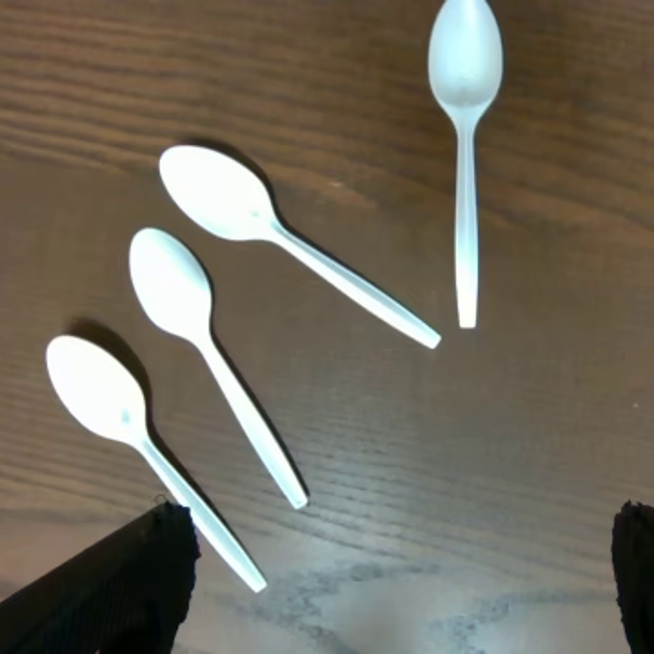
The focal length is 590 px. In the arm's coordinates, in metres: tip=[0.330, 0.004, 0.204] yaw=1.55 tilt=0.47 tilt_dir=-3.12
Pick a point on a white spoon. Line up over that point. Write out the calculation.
White spoon: pixel (467, 37)
Where the gripper would land: (402, 397)
Error right in the picture ≈ 0.030 m
Error up in the picture ≈ 0.182 m
Picture right, in the arm's axes = (cos(yaw), sin(yaw)) = (cos(1.55), sin(1.55)) = (0.021, 1.000)
Picture up, in the arm's axes = (-sin(yaw), cos(yaw)) = (-1.000, 0.021)
Move = error right · picture right + error up · picture up = 0.030 · (0.021, 1.000) + 0.182 · (-1.000, 0.021) = (-0.181, 0.034) m
Goal = tip + move = (0.330, 0.004) + (-0.181, 0.034) = (0.149, 0.038) m
Distance to move = √((-0.181)² + 0.034²) = 0.184 m
Lined up to begin with (within 0.02 m)? 0.184 ≥ 0.02, so no
